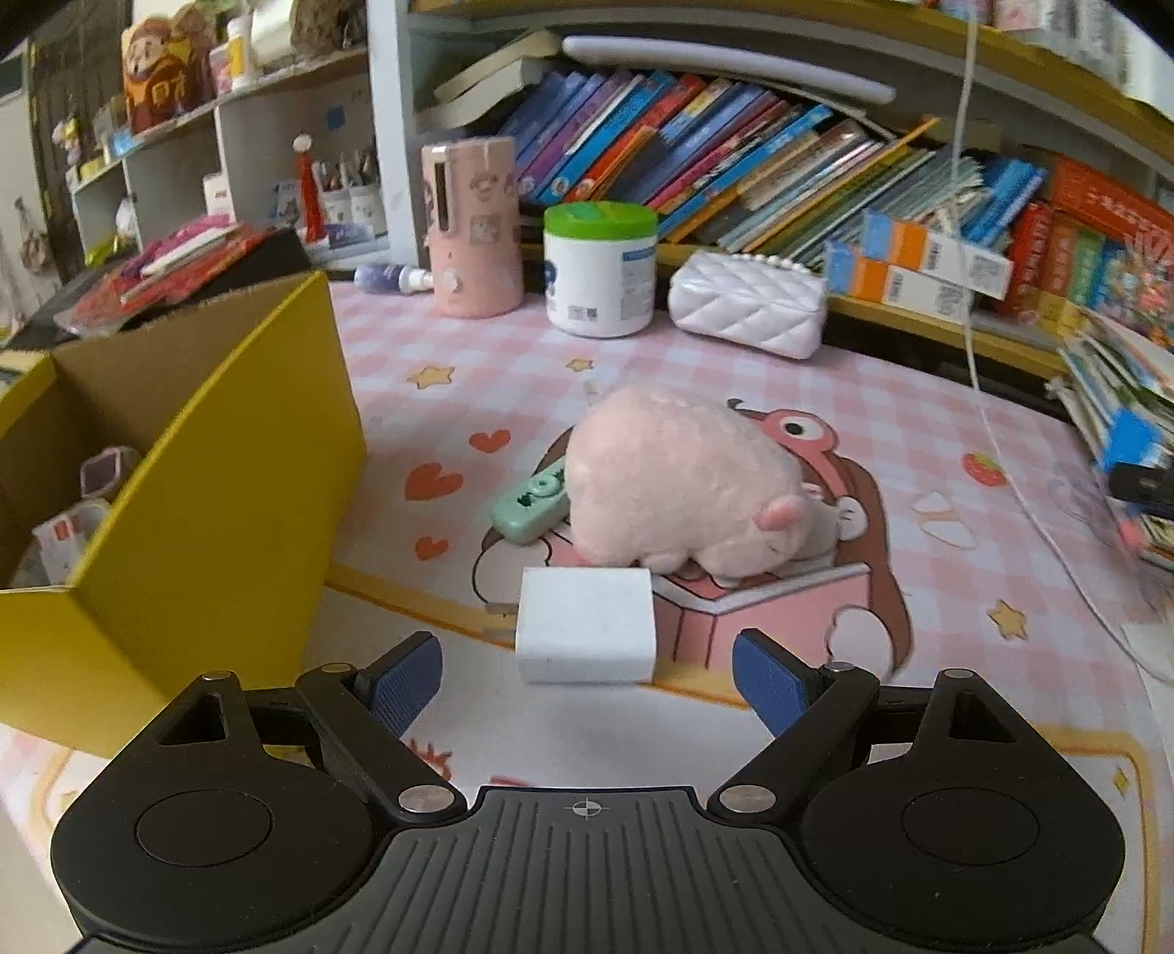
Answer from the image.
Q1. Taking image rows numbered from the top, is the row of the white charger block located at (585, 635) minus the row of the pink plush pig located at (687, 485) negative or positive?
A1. Positive.

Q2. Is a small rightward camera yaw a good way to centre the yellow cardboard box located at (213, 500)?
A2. No.

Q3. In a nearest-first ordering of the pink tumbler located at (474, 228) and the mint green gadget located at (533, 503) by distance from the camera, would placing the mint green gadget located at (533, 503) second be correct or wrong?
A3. Wrong.

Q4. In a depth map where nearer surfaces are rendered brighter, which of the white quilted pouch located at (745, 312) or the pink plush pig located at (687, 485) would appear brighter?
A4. The pink plush pig.

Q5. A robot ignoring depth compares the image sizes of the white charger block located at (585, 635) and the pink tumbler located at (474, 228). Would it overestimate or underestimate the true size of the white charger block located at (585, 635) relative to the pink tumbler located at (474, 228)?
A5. Overestimate.

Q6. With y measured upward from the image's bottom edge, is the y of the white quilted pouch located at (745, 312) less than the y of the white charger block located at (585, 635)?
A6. No.

